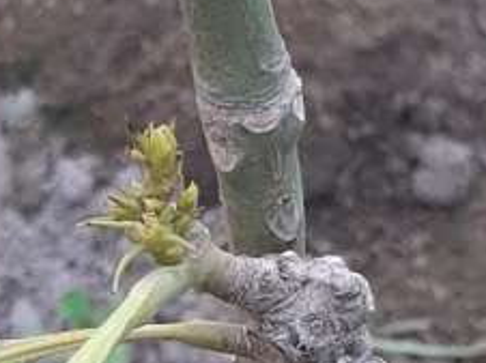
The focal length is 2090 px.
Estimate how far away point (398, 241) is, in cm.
63.7
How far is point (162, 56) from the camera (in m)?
0.677
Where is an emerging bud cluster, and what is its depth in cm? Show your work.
Location: (155, 198)
Opposite edges: (155, 125), (155, 260)
Size in the image = 260 - 125 = 135 px
Real size ~ 2.0 cm
Depth = focal length * real size / size in the image = 2090 * 2.0 / 135 = 31.0 cm
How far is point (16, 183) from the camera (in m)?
0.677
